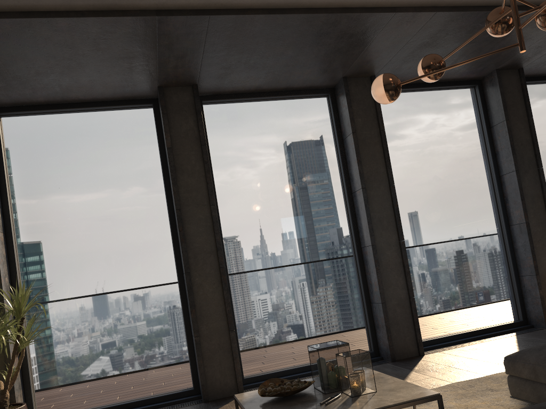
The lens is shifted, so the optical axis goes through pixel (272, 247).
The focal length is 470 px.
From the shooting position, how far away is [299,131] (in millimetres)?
5110

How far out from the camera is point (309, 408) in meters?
2.48

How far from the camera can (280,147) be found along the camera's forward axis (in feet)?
16.5

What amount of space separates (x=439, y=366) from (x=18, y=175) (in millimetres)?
4278

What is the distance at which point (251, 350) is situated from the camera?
15.6ft

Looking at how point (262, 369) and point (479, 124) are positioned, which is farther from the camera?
point (479, 124)

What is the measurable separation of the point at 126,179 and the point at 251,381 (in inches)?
92.4

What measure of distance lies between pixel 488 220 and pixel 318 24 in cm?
315

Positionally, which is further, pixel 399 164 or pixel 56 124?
pixel 399 164

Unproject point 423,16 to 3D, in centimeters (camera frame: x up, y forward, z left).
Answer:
(195, 397, -127)

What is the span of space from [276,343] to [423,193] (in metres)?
2.39

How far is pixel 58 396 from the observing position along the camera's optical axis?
4300mm

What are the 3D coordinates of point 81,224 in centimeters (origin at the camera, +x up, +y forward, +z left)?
(22, 450, 183)

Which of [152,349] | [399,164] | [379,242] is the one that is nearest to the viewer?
[152,349]

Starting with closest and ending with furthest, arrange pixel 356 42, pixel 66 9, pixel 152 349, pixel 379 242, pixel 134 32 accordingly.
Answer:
pixel 66 9, pixel 134 32, pixel 356 42, pixel 152 349, pixel 379 242

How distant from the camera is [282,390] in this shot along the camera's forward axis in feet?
9.19

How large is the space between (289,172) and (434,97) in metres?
2.04

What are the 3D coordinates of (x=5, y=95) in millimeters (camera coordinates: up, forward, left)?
(1359, 4203, 2392)

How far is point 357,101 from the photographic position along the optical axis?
501 cm

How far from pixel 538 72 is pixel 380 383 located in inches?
196

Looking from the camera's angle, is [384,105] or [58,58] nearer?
[58,58]

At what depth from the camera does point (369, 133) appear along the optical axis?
16.4 ft

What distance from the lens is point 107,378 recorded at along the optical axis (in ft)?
14.5
